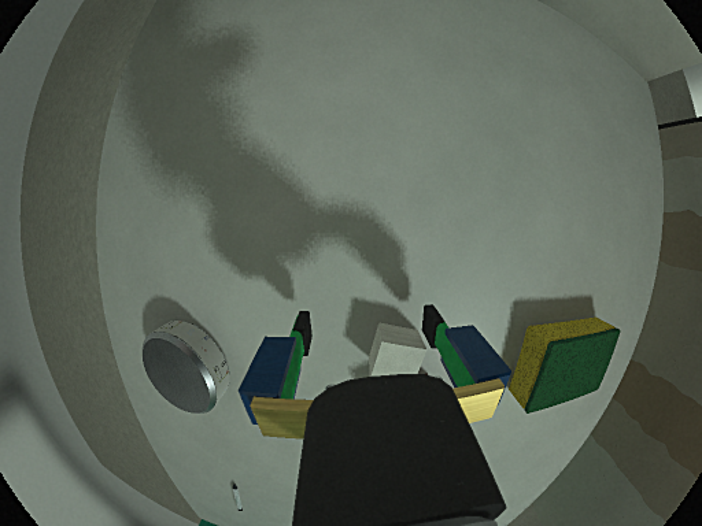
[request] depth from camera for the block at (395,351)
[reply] Approx. 153 millimeters.
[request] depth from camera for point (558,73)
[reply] Approx. 134 millimeters.
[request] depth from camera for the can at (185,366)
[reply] Approx. 159 millimeters.
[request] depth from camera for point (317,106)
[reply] Approx. 156 millimeters.
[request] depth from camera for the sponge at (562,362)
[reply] Approx. 142 millimeters.
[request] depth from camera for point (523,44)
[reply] Approx. 132 millimeters.
